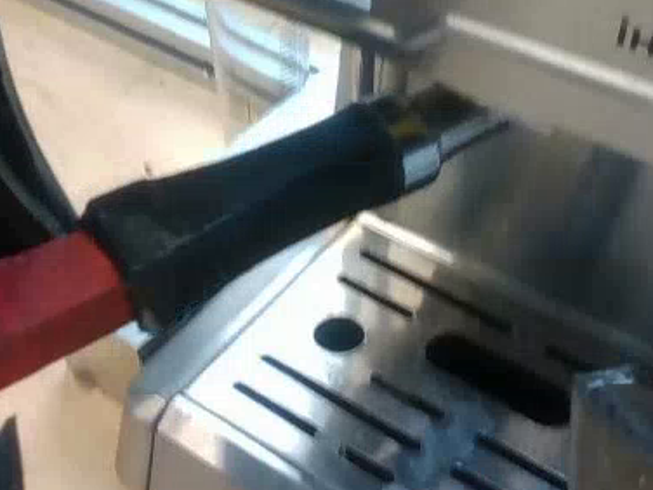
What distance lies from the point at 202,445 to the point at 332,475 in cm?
4.6

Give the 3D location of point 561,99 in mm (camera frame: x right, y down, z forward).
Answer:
(44, -27, 202)

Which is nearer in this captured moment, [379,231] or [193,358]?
[193,358]

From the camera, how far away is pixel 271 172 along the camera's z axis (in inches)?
9.64

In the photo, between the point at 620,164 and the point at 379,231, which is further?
the point at 379,231

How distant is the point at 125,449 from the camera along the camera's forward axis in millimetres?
383

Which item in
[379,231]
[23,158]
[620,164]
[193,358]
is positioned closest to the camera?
[23,158]

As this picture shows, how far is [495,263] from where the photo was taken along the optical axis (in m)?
0.407

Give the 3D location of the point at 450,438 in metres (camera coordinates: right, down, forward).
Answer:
(0.041, 0.065, 0.358)

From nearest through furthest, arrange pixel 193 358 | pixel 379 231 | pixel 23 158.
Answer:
pixel 23 158 < pixel 193 358 < pixel 379 231

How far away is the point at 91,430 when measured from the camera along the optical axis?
1.405 ft

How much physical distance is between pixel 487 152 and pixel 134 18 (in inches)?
11.37

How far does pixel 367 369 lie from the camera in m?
0.379

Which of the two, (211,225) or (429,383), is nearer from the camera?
(211,225)

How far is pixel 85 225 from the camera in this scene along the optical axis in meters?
0.231

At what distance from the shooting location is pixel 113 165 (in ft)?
1.780

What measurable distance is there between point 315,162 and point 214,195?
0.087 feet

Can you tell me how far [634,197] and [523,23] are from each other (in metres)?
0.169

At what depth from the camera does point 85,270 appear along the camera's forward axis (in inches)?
8.87

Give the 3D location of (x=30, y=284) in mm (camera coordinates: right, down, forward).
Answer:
(-62, 8, 221)

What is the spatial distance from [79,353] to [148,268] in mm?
218

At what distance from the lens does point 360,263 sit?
0.415m

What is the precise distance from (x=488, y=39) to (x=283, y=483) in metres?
0.192
